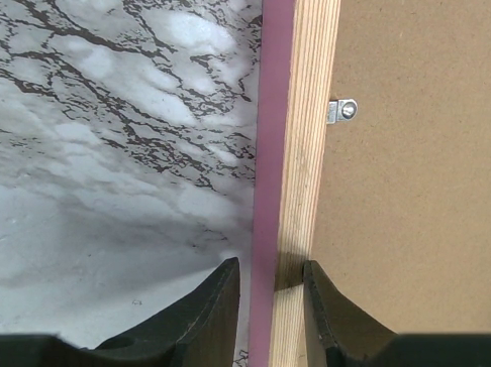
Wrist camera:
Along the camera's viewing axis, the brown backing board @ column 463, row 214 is 20.4 cm out.
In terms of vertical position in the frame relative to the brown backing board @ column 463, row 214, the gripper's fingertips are further down.
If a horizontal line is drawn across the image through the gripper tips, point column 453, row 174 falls above it.
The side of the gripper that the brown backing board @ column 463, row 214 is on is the right.
